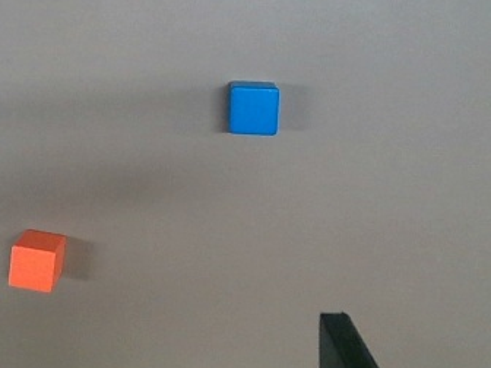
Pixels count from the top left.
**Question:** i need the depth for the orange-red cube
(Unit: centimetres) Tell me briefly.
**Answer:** Close to 62.7 cm.

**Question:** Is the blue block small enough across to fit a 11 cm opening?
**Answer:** yes

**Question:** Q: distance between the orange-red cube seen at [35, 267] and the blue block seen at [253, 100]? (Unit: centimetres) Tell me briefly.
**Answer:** Straight line: 30.4 cm.

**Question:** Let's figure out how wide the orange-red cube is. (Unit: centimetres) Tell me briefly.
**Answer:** I'd estimate 5.6 cm.

